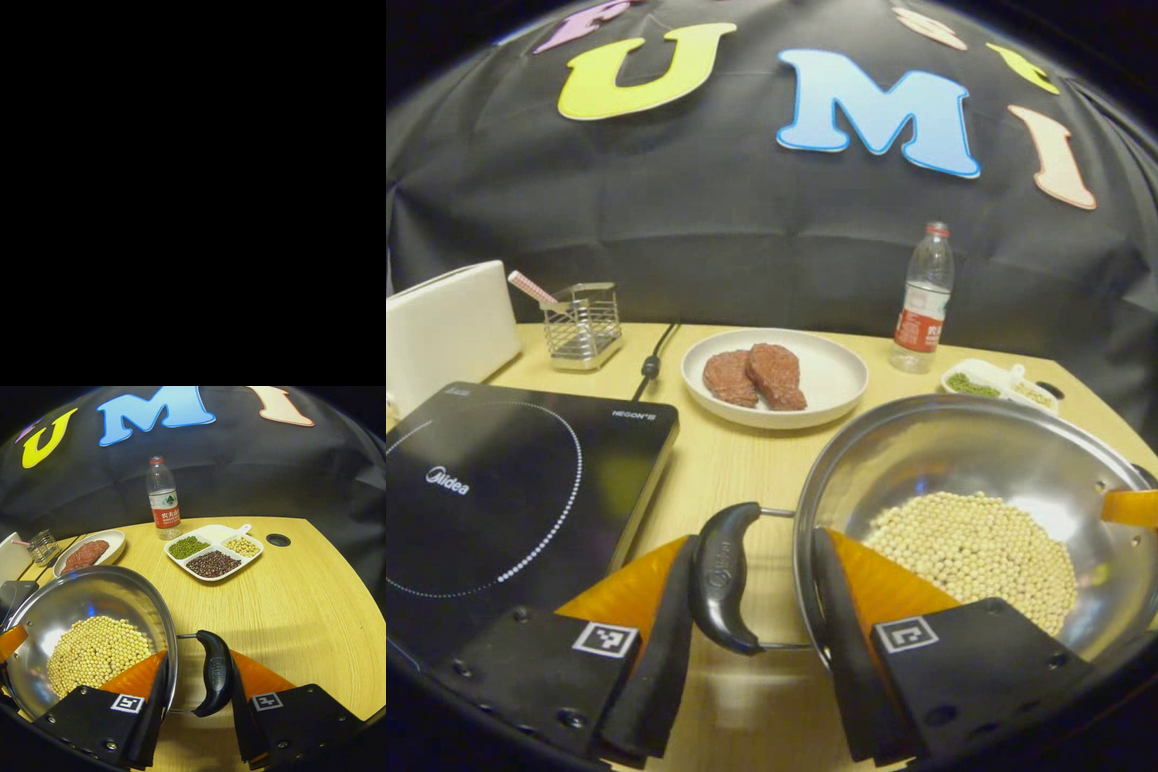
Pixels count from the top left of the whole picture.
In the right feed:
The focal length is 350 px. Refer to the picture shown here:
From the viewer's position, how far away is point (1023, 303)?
1.726ft

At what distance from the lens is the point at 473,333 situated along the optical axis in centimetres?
33.0

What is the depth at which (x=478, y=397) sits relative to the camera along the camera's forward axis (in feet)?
0.802

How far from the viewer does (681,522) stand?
0.751 feet

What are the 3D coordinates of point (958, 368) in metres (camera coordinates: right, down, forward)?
(0.282, -0.030, 0.465)

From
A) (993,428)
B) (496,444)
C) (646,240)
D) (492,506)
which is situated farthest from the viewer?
(646,240)

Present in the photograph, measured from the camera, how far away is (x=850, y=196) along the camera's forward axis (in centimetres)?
47.1

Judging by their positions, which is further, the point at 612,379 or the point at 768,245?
the point at 768,245

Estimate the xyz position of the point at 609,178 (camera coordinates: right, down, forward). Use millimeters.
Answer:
(-267, -406, 433)

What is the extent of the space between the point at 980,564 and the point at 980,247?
1.890 ft

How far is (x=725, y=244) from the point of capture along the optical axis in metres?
0.516

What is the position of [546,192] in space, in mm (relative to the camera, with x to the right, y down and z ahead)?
(-394, -404, 421)

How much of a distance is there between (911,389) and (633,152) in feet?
2.009

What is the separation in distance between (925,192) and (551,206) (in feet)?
2.151

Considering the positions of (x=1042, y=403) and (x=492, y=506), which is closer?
(x=492, y=506)

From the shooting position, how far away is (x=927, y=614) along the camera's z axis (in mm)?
66

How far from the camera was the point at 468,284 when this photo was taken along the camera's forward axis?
30.2 cm

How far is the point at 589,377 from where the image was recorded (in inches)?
16.21

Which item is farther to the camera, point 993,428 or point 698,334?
point 698,334

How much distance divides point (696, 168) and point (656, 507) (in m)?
0.550

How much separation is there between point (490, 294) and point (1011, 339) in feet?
3.009

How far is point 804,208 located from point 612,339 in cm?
38.3

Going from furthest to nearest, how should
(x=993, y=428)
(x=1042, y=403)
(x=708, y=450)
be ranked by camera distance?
(x=1042, y=403) → (x=708, y=450) → (x=993, y=428)
